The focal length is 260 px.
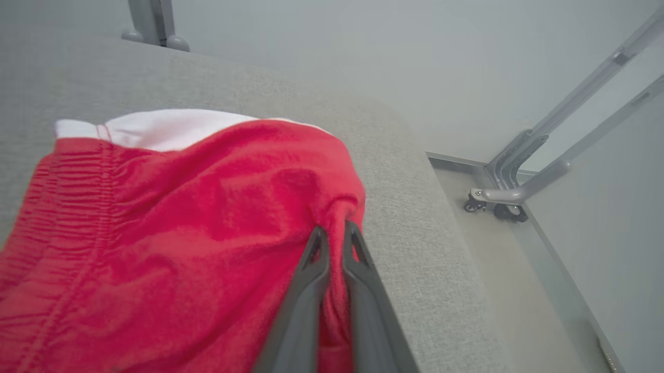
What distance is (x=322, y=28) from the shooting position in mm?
493

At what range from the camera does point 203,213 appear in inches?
5.13

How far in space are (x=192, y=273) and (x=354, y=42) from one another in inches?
22.08

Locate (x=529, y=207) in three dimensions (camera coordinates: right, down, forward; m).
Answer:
(0.586, -0.001, 0.739)

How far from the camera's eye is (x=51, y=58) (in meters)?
0.19

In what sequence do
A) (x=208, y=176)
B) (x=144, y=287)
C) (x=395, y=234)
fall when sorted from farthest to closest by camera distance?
(x=395, y=234)
(x=208, y=176)
(x=144, y=287)

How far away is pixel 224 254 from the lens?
116 mm

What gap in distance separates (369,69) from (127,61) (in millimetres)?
477

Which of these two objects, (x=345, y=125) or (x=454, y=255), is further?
(x=345, y=125)

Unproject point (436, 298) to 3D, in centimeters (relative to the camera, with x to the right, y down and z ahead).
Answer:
(7.0, 6.1, 17.1)

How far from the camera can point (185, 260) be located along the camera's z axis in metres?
0.11

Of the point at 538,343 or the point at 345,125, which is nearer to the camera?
the point at 345,125

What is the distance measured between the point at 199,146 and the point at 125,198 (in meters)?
0.05

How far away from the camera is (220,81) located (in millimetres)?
240

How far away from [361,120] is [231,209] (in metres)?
0.20

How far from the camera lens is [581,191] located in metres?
0.61

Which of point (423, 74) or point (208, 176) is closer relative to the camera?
point (208, 176)

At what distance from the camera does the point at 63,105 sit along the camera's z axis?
16.5cm

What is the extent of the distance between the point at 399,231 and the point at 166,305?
153 millimetres

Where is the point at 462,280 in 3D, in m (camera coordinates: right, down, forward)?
(0.098, 0.054, 0.188)

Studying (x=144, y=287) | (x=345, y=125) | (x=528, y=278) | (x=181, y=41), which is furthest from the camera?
(x=528, y=278)

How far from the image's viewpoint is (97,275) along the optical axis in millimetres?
117

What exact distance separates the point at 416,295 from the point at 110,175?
19.8 cm
